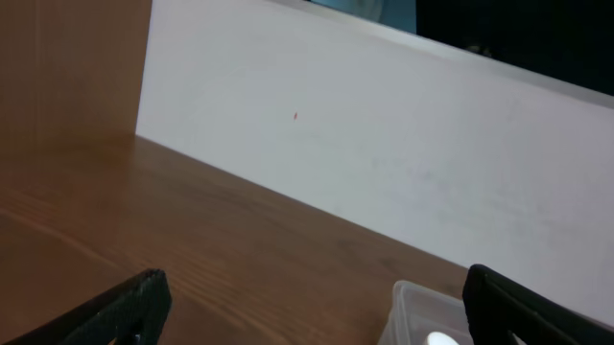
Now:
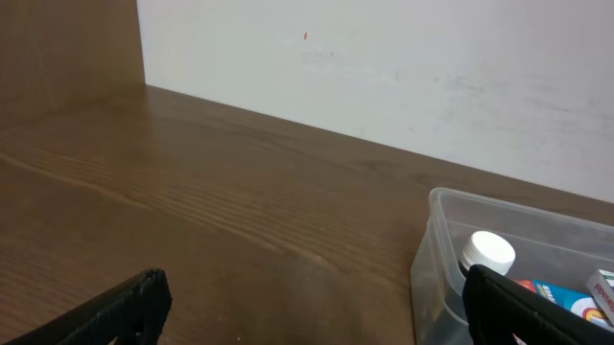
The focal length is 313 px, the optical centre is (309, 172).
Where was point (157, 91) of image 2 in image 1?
[146, 143]
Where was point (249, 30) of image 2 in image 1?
[246, 104]
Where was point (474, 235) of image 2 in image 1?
[430, 335]
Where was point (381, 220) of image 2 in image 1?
[346, 304]
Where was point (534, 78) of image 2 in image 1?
[492, 183]
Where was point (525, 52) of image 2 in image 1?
[484, 160]
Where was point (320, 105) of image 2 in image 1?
[301, 180]
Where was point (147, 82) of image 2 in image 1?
[137, 133]
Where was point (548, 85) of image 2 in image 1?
[503, 191]
